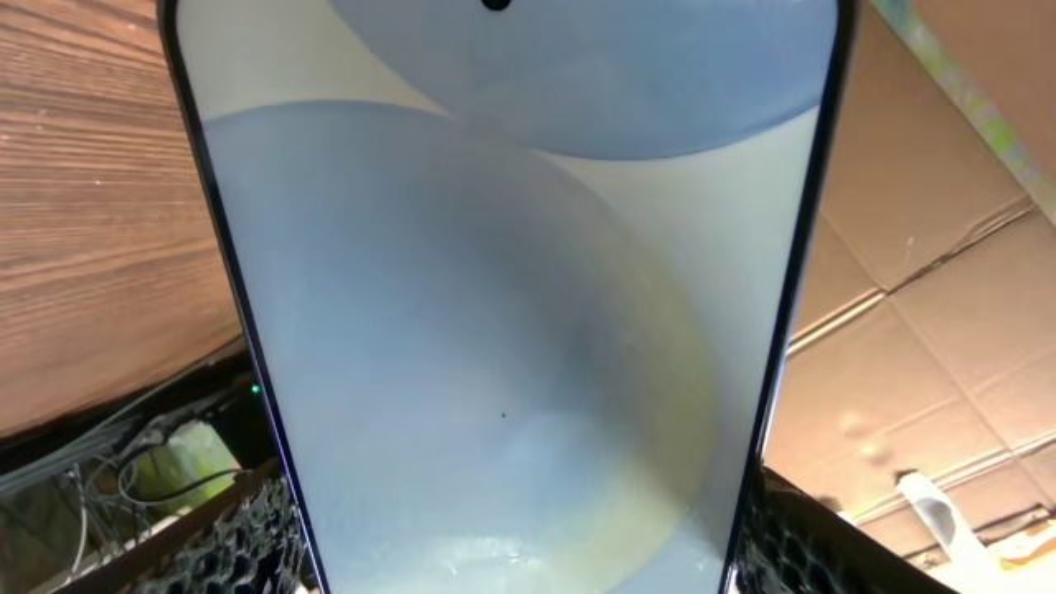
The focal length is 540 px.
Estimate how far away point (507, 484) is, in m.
0.086
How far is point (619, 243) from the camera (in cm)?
7.0
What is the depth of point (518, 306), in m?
0.074
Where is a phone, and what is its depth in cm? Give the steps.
Location: (512, 175)
Endpoints: (236, 297), (794, 297)
Span in the image = 794 - 236 = 558 px
Physical span ≈ 7.6 cm
Distance = focal length × physical span / span in the image = 540 × 7.6 / 558 = 7.4 cm
